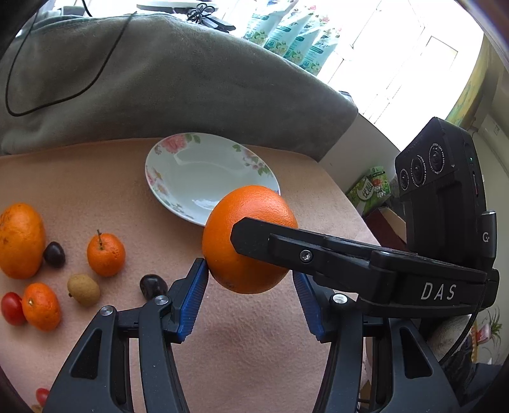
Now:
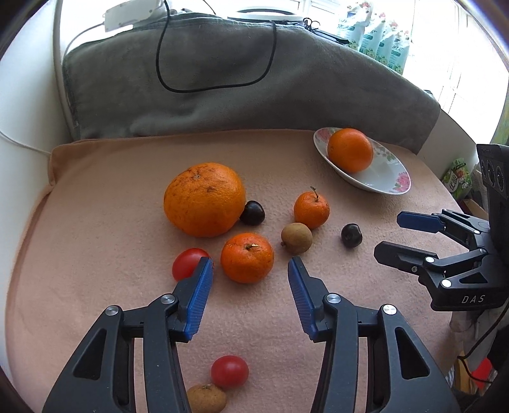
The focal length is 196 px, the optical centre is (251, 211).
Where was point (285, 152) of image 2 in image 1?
[118, 169]
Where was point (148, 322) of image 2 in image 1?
on the gripper
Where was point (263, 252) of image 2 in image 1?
[39, 308]
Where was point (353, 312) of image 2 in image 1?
on the gripper
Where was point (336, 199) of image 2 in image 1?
[155, 235]
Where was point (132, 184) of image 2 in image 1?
out of view
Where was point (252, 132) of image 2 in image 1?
[93, 145]
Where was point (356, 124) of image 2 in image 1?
[228, 128]
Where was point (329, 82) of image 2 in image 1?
[183, 78]
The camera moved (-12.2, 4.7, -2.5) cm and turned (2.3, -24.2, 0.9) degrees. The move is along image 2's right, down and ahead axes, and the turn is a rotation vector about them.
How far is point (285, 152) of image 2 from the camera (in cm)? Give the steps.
In image 1: (118, 169)
Lens distortion: too large to triangulate
Depth by eye ≈ 28.1 cm
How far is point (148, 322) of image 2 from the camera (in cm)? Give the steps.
In image 1: it moves with the camera, so can't triangulate
Depth by eye ≈ 5.7 cm
